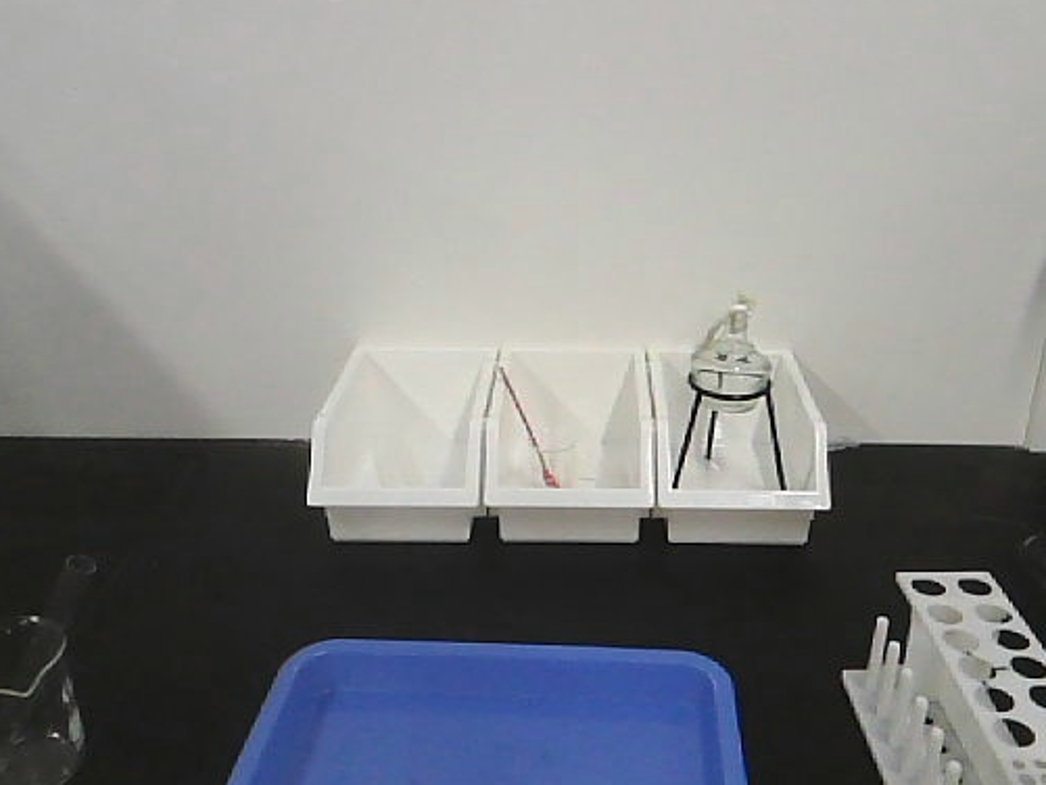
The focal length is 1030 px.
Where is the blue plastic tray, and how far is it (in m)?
(370, 752), 0.726 m
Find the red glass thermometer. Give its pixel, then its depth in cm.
(545, 470), 104.1 cm
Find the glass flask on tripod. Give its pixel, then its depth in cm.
(731, 372), 100.5 cm
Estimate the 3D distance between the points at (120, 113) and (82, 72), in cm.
4.9
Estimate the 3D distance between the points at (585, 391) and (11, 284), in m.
0.619
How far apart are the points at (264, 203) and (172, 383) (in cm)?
23.8
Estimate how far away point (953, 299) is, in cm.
108.2
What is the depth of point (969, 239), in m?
1.058
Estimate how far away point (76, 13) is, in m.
0.976
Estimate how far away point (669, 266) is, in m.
1.063
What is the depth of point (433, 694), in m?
0.773
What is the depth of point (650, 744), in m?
0.730
